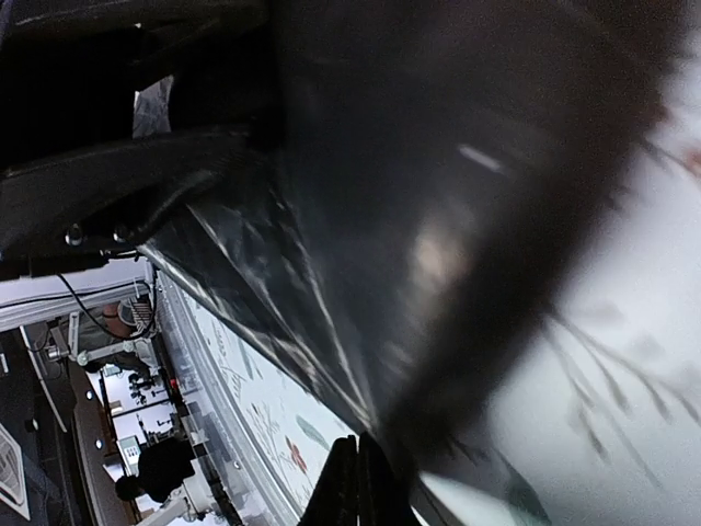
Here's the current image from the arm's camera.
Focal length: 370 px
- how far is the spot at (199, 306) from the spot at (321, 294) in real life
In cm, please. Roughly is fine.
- 18 cm.
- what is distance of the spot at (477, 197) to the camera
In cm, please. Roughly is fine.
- 5 cm.
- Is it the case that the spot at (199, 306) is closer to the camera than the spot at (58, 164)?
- Nope.
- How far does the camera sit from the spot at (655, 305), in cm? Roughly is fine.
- 3 cm.
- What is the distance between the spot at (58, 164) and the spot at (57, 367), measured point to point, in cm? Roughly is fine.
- 112 cm.
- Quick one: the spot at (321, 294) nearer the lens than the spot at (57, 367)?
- Yep.
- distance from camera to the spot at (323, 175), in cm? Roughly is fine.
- 8 cm.
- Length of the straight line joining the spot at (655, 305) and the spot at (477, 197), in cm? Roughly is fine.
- 3 cm.
